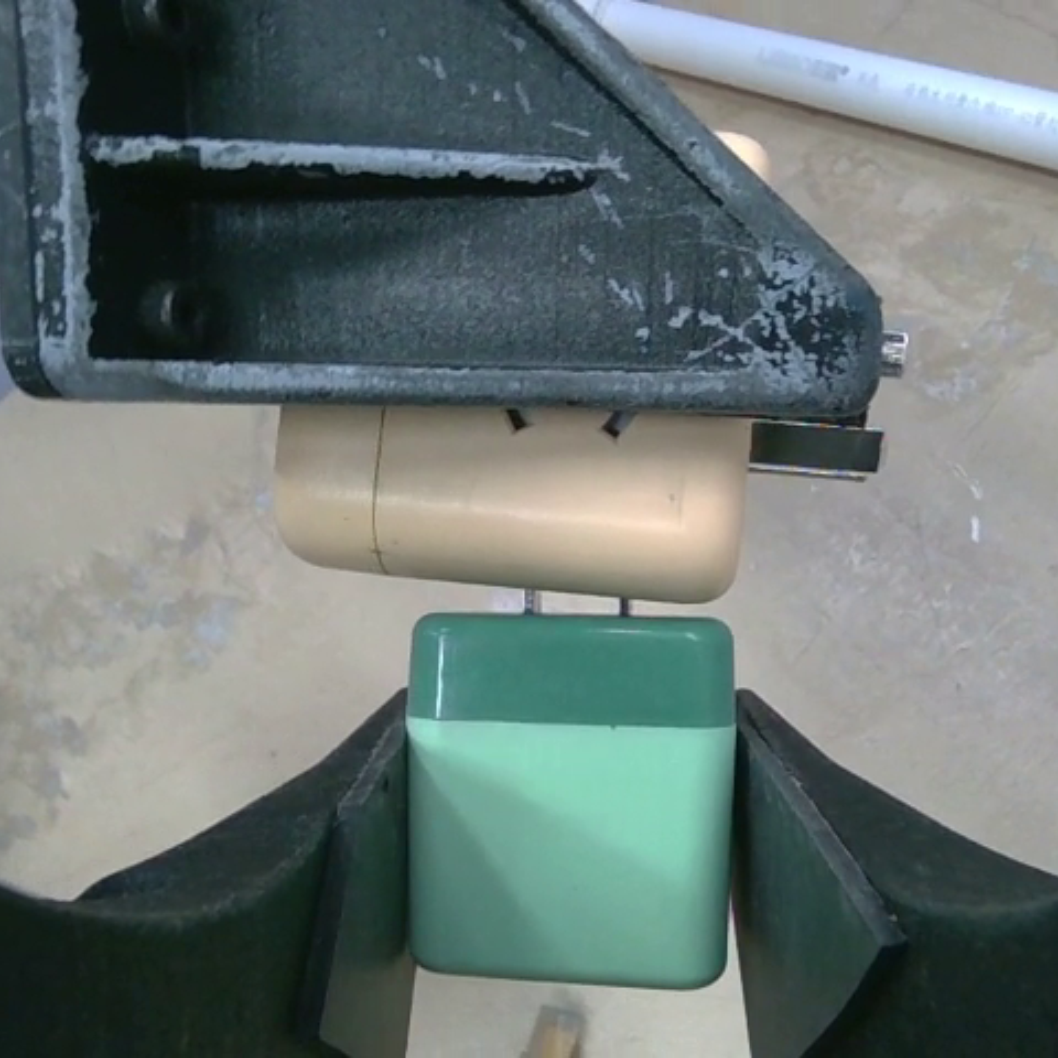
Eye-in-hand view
- Which way, leftward or rightward in the camera's view, must the white PVC pipe at (1050, 133) be slid to knock into the green plug at (571, 827)?
= leftward
- At a constant speed, which of the green plug at (571, 827) or the white PVC pipe at (1050, 133) would the camera reach later if heading straight for it?
= the white PVC pipe
- Would it be a mistake to describe the beige socket cube at (510, 503) as being to the right of the white PVC pipe at (1050, 133) in this photo?
= yes
